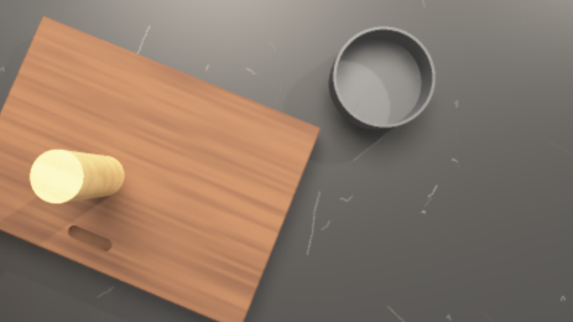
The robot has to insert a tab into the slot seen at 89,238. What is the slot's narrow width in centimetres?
0.5 centimeters
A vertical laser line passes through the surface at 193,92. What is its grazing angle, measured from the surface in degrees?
90°
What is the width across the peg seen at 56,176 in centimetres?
1.6 centimeters
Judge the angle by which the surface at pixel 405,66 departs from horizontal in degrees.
0°
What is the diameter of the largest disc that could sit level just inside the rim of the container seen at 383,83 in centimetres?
3.7 centimeters
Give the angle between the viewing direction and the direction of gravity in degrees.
4°
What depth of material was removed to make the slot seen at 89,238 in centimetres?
0.4 centimeters
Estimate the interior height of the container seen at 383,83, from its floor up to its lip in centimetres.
1.5 centimeters
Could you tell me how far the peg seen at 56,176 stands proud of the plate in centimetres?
6.1 centimeters
